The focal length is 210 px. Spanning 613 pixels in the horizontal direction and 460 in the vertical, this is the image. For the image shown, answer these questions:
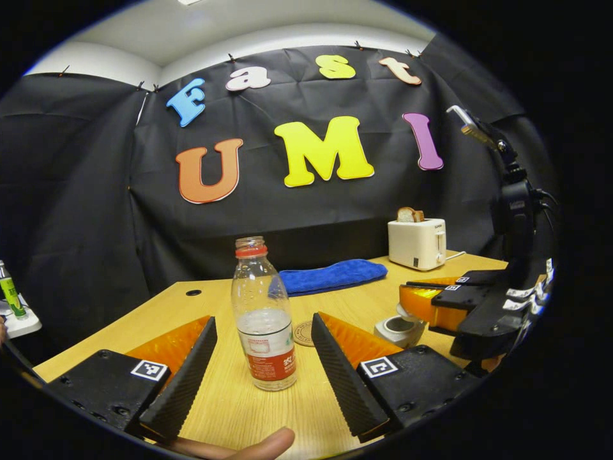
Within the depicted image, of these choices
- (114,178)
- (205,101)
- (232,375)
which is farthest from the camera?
(205,101)

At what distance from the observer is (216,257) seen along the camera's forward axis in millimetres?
658

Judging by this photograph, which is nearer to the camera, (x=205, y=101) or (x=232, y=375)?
(x=232, y=375)

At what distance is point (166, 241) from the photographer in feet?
2.092

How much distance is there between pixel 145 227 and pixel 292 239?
0.583m

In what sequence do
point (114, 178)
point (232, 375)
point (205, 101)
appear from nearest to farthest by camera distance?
point (232, 375)
point (114, 178)
point (205, 101)

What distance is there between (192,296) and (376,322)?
475 mm

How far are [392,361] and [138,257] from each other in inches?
33.69

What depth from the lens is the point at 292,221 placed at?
2.155 ft

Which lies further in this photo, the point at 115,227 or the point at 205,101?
the point at 205,101

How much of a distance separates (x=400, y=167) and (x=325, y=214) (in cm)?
34.8

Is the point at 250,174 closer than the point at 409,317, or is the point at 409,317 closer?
the point at 409,317

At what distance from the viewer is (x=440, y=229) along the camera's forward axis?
0.479 meters

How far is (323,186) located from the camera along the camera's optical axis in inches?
26.05

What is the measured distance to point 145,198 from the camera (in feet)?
1.924

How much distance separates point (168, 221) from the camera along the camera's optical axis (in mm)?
614

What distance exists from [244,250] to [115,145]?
87.7cm

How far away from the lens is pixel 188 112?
0.632 m

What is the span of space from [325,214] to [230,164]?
0.394 m

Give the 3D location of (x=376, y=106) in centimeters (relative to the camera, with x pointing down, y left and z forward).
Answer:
(-56.2, -31.8, 65.1)

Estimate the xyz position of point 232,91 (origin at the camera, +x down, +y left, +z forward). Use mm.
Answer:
(-688, 277, 641)

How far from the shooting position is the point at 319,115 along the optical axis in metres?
0.648

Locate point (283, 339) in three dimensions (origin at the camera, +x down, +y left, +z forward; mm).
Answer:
(113, 16, 159)
